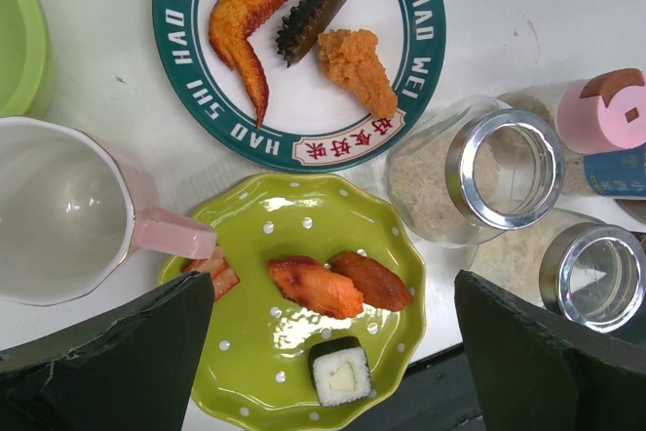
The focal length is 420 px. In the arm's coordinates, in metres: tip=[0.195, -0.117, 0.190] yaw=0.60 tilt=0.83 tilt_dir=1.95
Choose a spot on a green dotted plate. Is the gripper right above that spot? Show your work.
Green dotted plate: pixel (285, 215)
Where the gripper would land: (283, 237)
Offset right in the image ≈ 0.001 m
Offset up in the image ≈ 0.016 m
Image right, in the arm's axes = (cos(yaw), sin(yaw)) = (cos(0.60), sin(0.60)) = (0.825, 0.565)
Image up, in the arm's axes = (-sin(yaw), cos(yaw)) = (-0.565, 0.825)
Move = offset right × image right + offset up × image up = 0.001 × (0.825, 0.565) + 0.016 × (-0.565, 0.825) = (-0.008, 0.014) m
Goal = tip + move = (0.195, -0.117) + (-0.008, 0.014) = (0.187, -0.103) m
Length of the move = √((-0.008)² + 0.014²) = 0.016 m
Lined up (within 0.02 m)? 0.016 < 0.02, so yes
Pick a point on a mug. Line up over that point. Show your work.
Mug: pixel (39, 211)
Where the gripper would land: (283, 237)
Offset right in the image ≈ -0.150 m
Offset up in the image ≈ 0.021 m
Image right, in the arm's axes = (cos(yaw), sin(yaw)) = (cos(0.60), sin(0.60)) = (0.825, 0.565)
Image up, in the arm's axes = (-sin(yaw), cos(yaw)) = (-0.565, 0.825)
Move = offset right × image right + offset up × image up = -0.150 × (0.825, 0.565) + 0.021 × (-0.565, 0.825) = (-0.136, -0.067) m
Goal = tip + move = (0.195, -0.117) + (-0.136, -0.067) = (0.059, -0.184) m
Length of the move = √((-0.136)² + (-0.067)²) = 0.152 m
Lined up already (within 0.02 m)? 0.152 ≥ 0.02, so no
